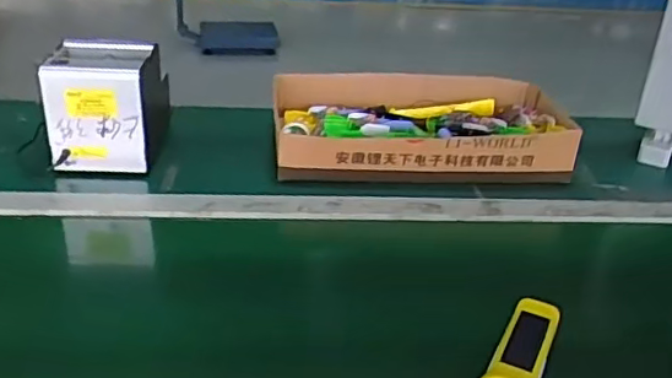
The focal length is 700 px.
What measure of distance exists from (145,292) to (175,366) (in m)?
0.111

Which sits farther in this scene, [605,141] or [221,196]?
[605,141]

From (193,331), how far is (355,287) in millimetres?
239

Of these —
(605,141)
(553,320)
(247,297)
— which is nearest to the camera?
(553,320)

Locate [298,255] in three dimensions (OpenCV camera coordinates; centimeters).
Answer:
(-5.1, 9.1, 94.7)

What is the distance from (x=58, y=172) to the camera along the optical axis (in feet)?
2.981

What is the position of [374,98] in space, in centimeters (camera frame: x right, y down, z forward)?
(5.9, -13.8, 106.7)

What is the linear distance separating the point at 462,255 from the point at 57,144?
0.532 metres

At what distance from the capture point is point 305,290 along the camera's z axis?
938 millimetres

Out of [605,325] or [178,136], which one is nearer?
[178,136]

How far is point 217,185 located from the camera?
2.972ft

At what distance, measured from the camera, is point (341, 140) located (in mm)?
907

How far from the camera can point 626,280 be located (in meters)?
1.140

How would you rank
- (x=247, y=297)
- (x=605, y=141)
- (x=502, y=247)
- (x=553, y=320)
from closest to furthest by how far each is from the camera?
(x=553, y=320) → (x=502, y=247) → (x=247, y=297) → (x=605, y=141)

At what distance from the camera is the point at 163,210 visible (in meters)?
0.869

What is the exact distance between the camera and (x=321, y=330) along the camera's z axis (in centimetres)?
91.9

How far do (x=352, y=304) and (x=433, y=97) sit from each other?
1.182 feet

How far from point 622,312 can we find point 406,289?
45.3 centimetres

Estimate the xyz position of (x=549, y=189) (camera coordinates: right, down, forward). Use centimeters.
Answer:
(28.8, 0.1, 93.6)

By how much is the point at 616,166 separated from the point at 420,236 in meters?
0.351

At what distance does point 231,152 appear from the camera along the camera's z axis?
0.955 meters

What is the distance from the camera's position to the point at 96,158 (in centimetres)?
90.5

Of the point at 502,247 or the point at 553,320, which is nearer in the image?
the point at 553,320
